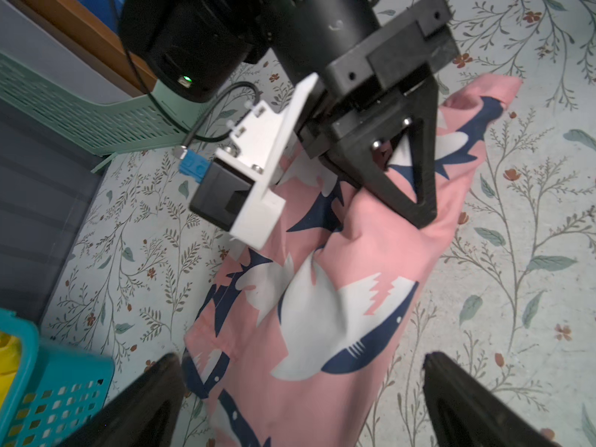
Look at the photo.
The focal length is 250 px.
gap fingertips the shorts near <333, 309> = 6.5 cm
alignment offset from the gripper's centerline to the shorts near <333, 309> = 2.1 cm right / 2.9 cm down
